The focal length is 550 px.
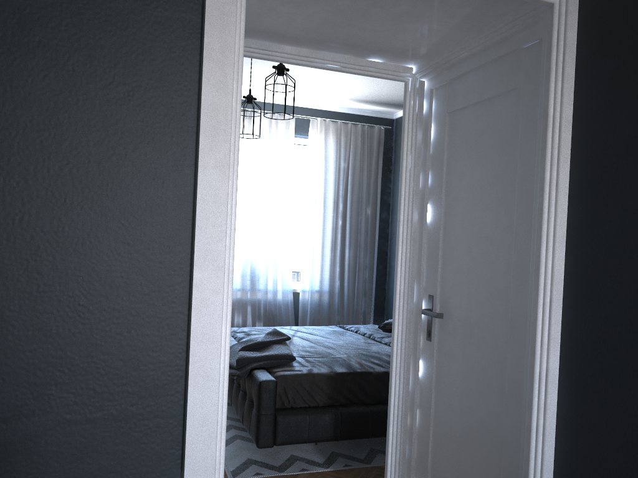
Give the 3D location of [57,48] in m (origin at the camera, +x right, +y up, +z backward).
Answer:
(-0.60, 0.46, -1.27)

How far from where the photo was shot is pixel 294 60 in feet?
7.97

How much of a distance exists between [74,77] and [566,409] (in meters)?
1.65

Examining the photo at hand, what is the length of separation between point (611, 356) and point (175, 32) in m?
1.45

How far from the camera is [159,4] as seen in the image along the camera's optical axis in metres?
1.34

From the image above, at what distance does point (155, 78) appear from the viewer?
52.9 inches

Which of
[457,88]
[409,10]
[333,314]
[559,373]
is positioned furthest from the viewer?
[333,314]

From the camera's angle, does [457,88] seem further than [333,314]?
No

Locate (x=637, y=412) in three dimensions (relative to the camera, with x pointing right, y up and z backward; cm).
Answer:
(84, -44, -146)

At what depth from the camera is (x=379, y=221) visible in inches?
268

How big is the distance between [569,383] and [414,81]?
1544 millimetres

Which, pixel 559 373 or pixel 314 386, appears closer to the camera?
pixel 559 373

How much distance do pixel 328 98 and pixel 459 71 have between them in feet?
13.1

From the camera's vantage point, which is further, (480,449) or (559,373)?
(480,449)

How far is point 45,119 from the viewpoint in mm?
1265

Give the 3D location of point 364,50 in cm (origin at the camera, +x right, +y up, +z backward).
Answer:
(20, 86, -239)

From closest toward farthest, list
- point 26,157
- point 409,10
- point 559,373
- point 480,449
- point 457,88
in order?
point 26,157 < point 559,373 < point 409,10 < point 480,449 < point 457,88

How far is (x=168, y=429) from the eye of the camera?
138 centimetres

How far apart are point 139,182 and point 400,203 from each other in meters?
1.53

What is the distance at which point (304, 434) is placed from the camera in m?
3.33

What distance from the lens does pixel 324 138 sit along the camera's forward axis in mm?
6307

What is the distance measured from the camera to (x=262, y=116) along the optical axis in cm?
606

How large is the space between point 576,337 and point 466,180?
0.85m
